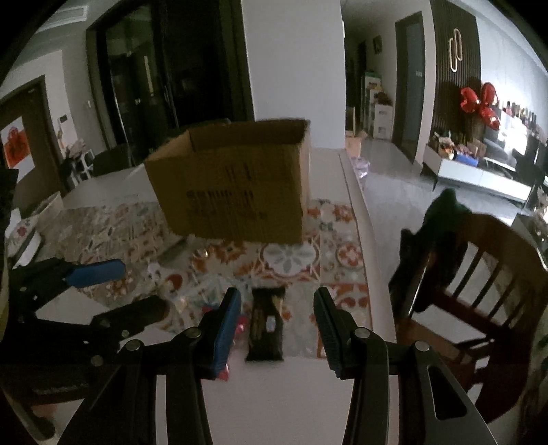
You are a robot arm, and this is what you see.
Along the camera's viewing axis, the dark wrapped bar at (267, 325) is 21.5 centimeters out.
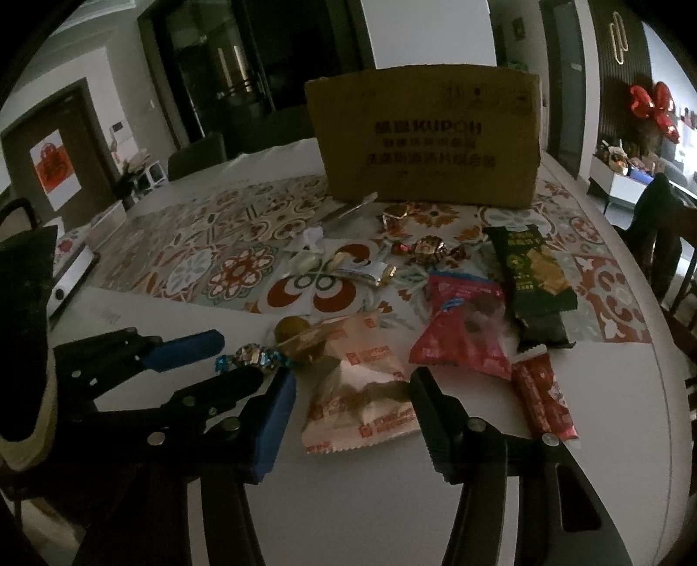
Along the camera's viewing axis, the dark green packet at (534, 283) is 15.0 centimeters out.
